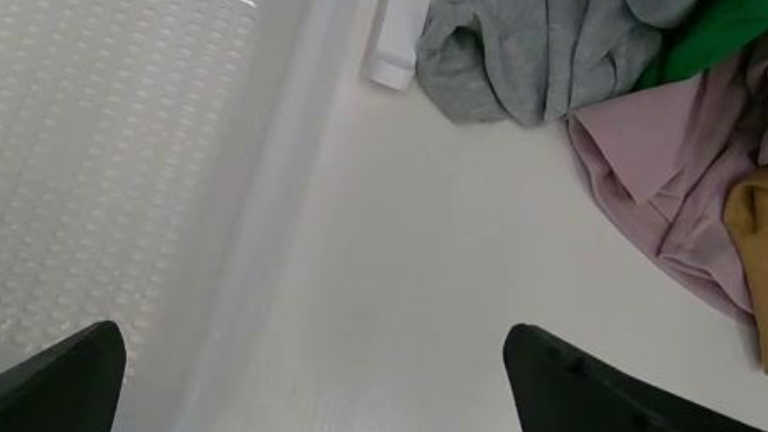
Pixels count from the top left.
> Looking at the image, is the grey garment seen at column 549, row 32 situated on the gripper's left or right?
Right.
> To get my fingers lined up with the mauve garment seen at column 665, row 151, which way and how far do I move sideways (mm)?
Right: 232 millimetres.
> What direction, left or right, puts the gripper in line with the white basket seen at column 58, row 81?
Left.
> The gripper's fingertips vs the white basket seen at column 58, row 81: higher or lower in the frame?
Lower.
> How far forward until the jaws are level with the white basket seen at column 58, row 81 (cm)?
27.6 centimetres.
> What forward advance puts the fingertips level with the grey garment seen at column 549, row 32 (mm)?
333 millimetres.
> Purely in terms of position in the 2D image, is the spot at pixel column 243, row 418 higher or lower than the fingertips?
Lower.
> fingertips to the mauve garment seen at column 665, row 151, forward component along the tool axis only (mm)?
266 millimetres.
